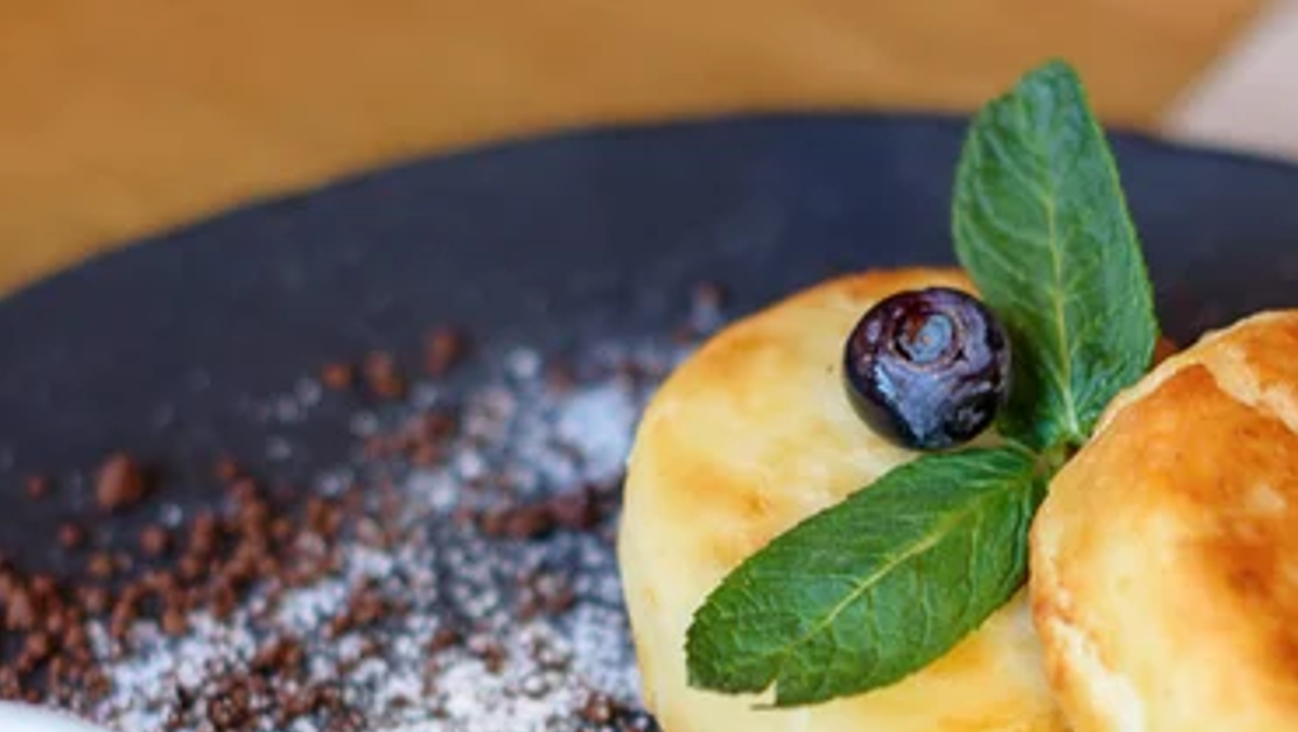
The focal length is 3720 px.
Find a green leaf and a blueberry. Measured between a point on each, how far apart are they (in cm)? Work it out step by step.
Green leaf: at (1054, 257), depth ≈ 36.1 cm
Blueberry: at (928, 369), depth ≈ 34.6 cm
Difference across the image ≈ 1.7 cm
Depth difference = 36.1 − 34.6 = 1.5 cm
Distance = √(difference across the image² + depth difference²) = √(1.7² + 1.5²) = 2.3 cm
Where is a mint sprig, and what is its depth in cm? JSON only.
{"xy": [960, 499], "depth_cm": 34.2}
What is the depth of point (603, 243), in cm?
41.5
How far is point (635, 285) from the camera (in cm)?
41.2
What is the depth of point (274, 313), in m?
0.403
